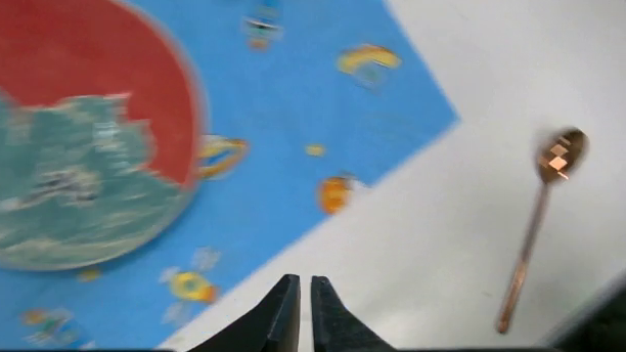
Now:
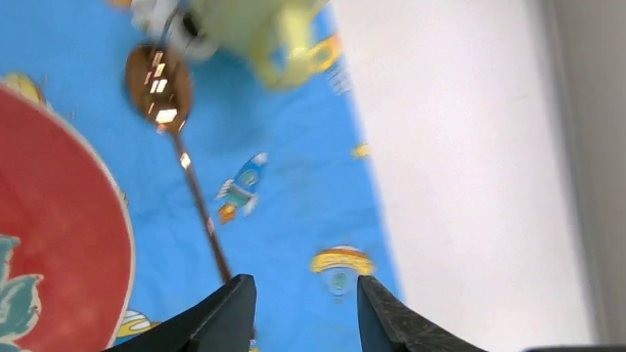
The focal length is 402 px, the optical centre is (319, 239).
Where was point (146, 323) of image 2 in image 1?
[227, 142]
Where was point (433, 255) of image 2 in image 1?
[452, 33]
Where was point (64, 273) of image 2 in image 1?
[159, 112]
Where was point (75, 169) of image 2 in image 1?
[139, 34]
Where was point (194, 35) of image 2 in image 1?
out of view
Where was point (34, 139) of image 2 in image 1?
[107, 21]
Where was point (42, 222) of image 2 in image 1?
[133, 81]
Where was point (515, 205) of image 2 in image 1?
out of view
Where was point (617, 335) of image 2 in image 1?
out of view
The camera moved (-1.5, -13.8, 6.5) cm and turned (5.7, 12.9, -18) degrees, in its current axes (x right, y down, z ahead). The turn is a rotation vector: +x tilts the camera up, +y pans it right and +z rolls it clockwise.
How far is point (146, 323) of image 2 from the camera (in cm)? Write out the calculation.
In image 1: (227, 142)
Lens distortion: small
Without the rotation = (227, 142) rotated by (-5.7, -12.9, 18) degrees = (161, 138)
Disparity in y = 138 - 323 = -185 px
Pixels from centre = 138 - 239 = -101 px
Depth = (focal length × move down - pixels from centre × move ahead) / disparity = (402 × (-13.8) - (-101) × 6.5) / (-185) = (-5547.6 - (-656.5)) / (-185) = -4891.1 / (-185) = 26.4 cm
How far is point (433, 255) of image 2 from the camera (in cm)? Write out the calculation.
In image 1: (452, 33)
Lens distortion: small
Without the rotation = (452, 33) rotated by (-5.7, -12.9, 18) degrees = (400, 123)
Disparity in y = 123 - 255 = -132 px
Pixels from centre = 123 - 239 = -116 px
Depth = (focal length × move down - pixels from centre × move ahead) / disparity = (402 × (-13.8) - (-116) × 6.5) / (-132) = (-5547.6 - (-754)) / (-132) = -4793.6 / (-132) = 36.3 cm
